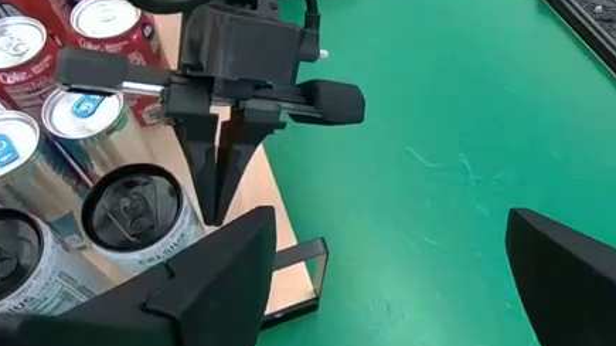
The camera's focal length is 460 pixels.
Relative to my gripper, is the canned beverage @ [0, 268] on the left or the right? Left
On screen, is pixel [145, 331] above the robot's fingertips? No
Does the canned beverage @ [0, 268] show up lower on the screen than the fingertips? Yes
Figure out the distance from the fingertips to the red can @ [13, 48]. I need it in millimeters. 373 mm
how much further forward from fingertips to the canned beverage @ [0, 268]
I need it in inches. 4.0 in
